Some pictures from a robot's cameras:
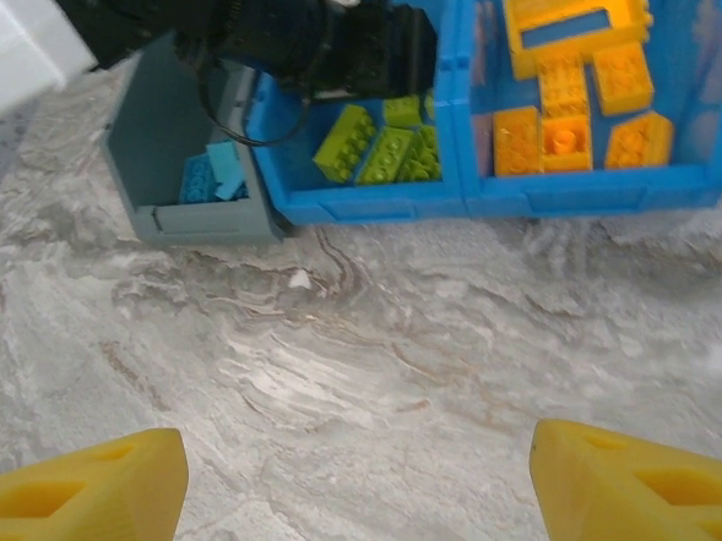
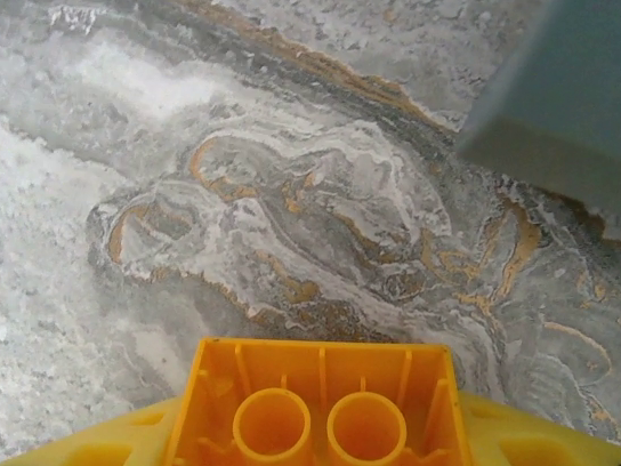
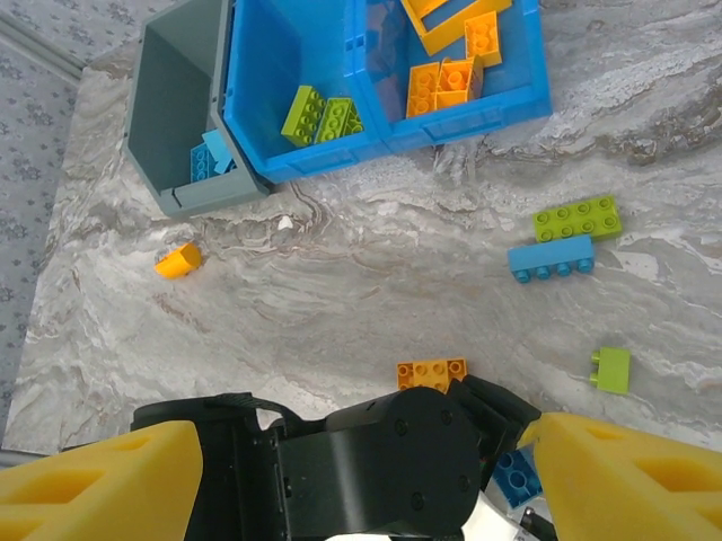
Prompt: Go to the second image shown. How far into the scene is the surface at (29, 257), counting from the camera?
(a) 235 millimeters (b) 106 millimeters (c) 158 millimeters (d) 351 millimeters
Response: (b)

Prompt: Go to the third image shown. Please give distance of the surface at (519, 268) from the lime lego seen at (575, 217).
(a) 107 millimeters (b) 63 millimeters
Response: (b)

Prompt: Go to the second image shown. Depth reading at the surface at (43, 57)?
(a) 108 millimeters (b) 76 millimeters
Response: (a)

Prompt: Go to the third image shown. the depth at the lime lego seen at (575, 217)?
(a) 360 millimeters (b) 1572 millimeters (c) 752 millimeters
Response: (a)

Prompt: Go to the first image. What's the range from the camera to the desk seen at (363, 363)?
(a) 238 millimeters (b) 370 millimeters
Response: (b)

